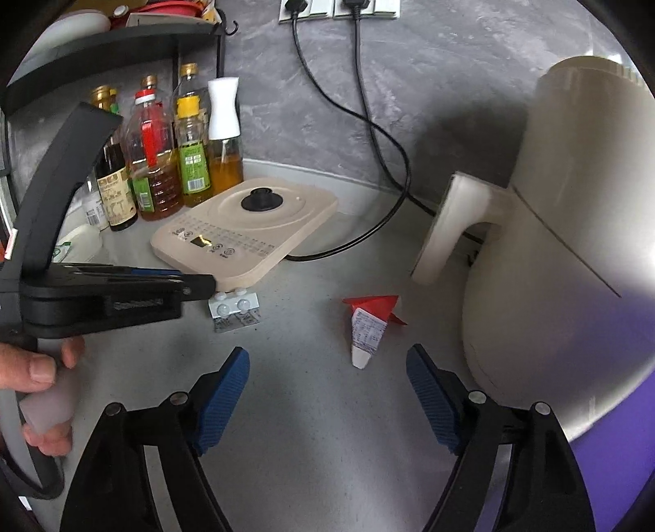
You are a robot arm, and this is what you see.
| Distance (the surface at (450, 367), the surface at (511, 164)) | 249 mm. |
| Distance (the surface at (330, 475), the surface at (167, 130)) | 454 mm. |
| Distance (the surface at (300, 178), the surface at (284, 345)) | 273 mm. |
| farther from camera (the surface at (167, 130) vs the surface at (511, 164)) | The surface at (167, 130). |
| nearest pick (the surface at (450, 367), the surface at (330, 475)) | The surface at (330, 475). |
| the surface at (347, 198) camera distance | 351 mm. |
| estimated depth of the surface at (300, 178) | 368 mm. |
